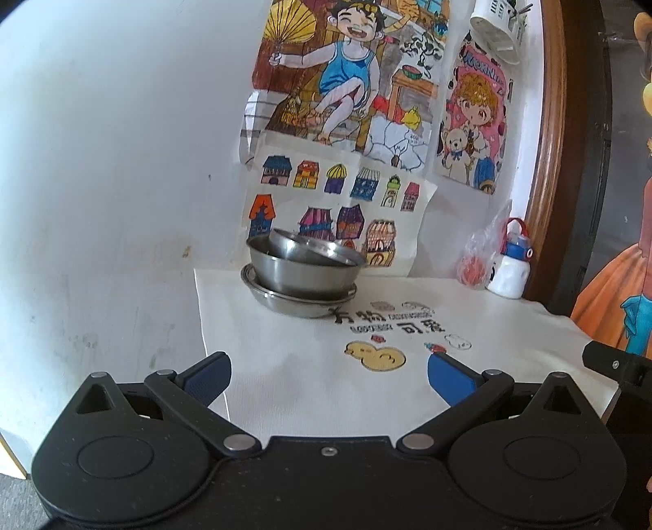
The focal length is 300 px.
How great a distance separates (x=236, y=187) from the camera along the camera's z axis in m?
0.444

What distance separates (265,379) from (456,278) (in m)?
0.622

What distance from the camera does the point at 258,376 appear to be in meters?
0.262

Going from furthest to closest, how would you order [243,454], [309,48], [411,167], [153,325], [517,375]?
[411,167], [153,325], [309,48], [517,375], [243,454]

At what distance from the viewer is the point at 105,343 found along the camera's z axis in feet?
1.404

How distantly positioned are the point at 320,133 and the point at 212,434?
49.5 centimetres

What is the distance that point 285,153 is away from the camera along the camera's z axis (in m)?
0.454

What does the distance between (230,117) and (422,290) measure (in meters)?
0.478

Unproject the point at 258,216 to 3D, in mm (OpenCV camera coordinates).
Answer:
(-117, -106, 477)

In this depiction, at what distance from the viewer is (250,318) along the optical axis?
36.0cm

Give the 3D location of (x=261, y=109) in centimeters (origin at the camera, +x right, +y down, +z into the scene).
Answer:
(-10.6, -26.4, 40.4)

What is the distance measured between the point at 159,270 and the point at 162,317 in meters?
0.086

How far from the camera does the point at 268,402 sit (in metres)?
0.234

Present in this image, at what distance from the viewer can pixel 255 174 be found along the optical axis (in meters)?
0.447

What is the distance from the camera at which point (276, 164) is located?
455mm

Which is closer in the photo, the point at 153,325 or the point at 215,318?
the point at 215,318

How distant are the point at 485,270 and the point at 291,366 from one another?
0.555 meters

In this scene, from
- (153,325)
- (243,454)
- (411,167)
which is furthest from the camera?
(411,167)

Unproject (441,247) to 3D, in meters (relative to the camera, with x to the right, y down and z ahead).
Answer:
(0.263, -0.082, 0.687)

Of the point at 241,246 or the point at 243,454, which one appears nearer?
the point at 243,454

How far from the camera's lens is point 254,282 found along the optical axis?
388 mm

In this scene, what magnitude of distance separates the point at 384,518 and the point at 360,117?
554 millimetres

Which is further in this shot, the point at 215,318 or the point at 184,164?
the point at 184,164
